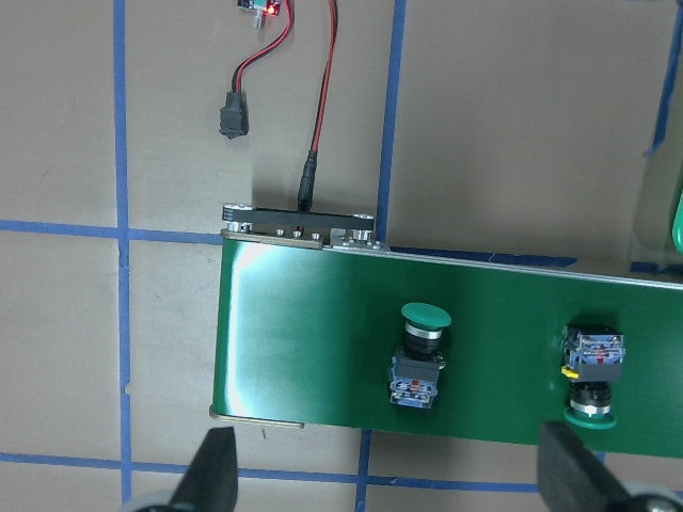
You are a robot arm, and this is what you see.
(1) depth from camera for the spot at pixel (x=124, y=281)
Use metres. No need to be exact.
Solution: 0.47 metres
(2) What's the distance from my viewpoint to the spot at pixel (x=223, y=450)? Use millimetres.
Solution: 132 millimetres
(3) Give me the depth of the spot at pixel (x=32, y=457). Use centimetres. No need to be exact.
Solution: 50 centimetres
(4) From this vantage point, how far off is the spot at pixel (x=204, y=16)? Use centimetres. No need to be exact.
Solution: 43 centimetres
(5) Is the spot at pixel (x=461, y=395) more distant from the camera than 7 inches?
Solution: yes
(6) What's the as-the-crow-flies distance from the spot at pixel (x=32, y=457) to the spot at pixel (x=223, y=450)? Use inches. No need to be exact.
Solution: 19 inches
